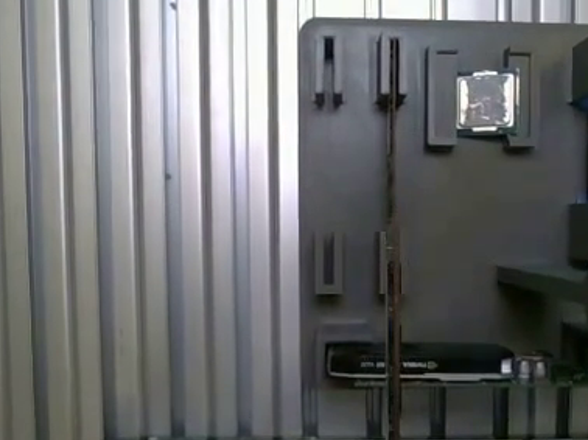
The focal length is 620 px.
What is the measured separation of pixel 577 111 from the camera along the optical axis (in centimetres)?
35.5

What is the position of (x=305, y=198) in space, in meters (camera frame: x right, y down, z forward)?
(0.007, -0.012, 0.361)

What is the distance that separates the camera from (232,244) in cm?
36.7

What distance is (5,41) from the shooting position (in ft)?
1.232

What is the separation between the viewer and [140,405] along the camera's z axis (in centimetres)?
36.6

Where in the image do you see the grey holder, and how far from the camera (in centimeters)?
(458, 207), 35.6 centimeters

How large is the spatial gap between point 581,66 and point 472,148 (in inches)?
2.97

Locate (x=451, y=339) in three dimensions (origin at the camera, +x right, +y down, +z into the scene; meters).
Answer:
(0.094, 0.071, 0.354)

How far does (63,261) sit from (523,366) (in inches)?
10.38

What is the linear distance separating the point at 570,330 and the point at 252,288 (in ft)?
0.620

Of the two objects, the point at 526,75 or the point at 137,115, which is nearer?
the point at 526,75

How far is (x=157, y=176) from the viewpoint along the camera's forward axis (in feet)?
1.215

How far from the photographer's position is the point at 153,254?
1.210 ft

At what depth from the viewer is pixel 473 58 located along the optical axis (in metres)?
0.355

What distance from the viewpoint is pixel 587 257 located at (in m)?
0.329

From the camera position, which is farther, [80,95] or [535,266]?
[80,95]

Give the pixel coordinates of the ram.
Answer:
[391, 286]

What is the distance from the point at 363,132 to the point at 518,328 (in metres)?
0.148
